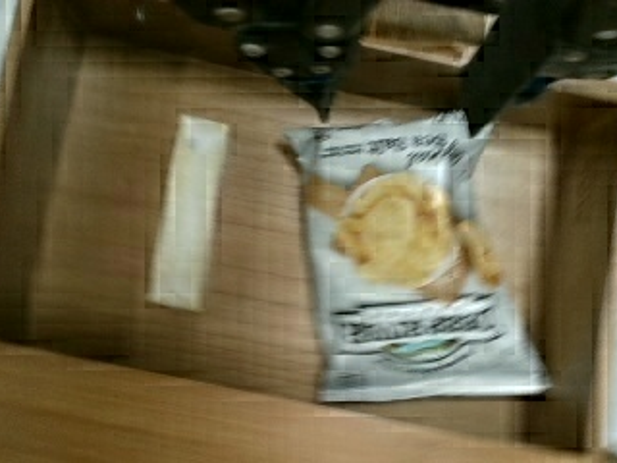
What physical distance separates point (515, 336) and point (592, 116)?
0.137m

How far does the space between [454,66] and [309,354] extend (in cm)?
19.7

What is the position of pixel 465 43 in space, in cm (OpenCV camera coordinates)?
(8.5, -10.2, 32.6)

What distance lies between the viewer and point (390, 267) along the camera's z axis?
0.355 m

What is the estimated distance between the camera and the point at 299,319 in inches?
15.39

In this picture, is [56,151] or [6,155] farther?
[56,151]

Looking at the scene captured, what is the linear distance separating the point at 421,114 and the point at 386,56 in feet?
0.239

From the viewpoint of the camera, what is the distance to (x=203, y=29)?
364mm

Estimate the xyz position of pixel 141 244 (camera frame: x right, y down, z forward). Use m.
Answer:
(-0.111, 0.008, 0.392)

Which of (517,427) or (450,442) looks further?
(517,427)

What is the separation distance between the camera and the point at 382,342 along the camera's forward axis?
360mm

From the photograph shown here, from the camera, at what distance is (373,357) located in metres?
0.364

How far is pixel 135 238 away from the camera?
39.2 cm

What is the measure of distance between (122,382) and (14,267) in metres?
0.120

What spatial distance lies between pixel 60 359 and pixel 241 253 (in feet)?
0.450

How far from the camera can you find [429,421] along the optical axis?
1.259 ft

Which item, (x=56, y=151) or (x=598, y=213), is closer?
(x=598, y=213)

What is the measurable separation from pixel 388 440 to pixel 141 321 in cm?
18.1

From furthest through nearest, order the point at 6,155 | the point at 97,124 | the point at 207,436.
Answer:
the point at 97,124
the point at 6,155
the point at 207,436

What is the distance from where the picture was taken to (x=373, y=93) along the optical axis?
39.1 centimetres

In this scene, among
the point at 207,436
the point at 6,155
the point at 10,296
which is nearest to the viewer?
the point at 207,436

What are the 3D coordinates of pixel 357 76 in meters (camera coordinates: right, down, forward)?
(0.030, -0.096, 0.368)

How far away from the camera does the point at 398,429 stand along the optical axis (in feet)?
0.965
